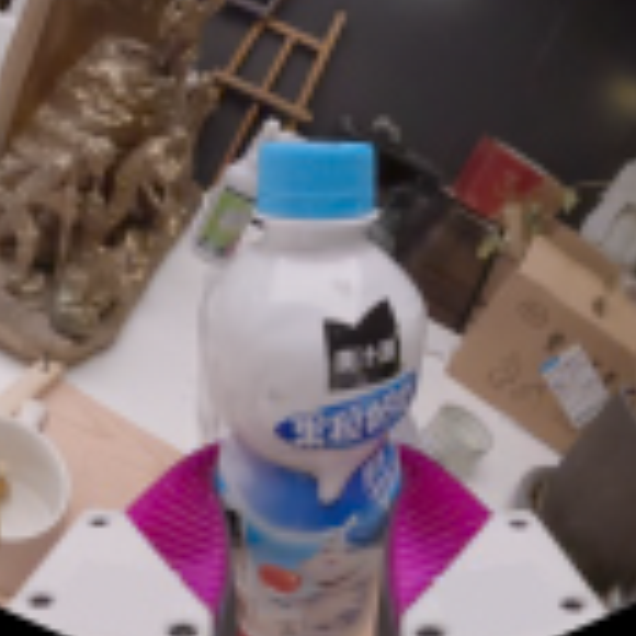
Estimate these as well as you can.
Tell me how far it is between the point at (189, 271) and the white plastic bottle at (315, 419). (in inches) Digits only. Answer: 23.5
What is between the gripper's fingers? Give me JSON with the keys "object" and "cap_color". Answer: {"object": "plastic drink bottle", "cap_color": "blue"}
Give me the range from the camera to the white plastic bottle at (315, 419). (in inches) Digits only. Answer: 3.7
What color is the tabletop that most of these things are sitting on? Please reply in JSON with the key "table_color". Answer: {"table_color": "white"}
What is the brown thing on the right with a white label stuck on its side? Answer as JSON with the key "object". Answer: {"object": "cardboard box"}
